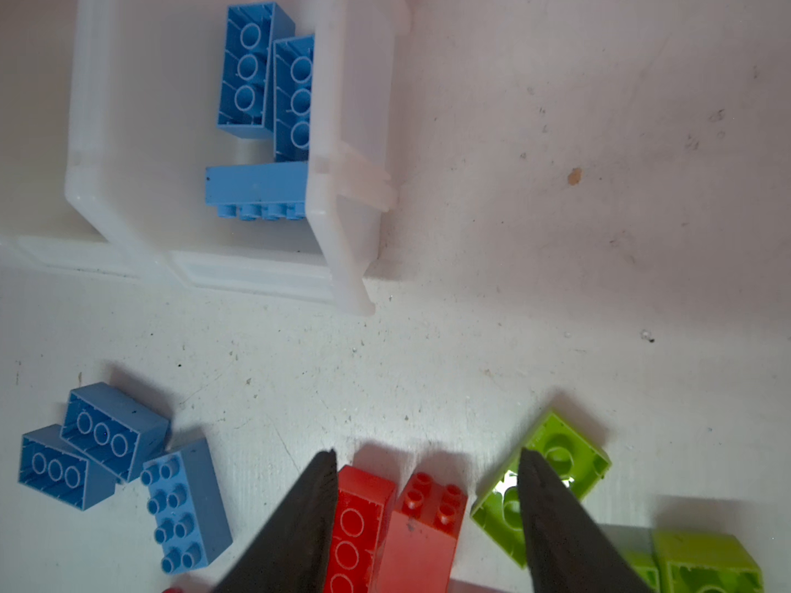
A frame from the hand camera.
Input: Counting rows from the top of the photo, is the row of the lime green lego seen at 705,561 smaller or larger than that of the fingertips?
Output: Larger
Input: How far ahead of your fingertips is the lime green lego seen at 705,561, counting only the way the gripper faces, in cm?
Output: 1.8 cm
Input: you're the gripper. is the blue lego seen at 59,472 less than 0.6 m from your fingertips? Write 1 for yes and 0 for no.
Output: 1
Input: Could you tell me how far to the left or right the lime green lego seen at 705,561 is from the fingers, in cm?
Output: Right by 11.4 cm
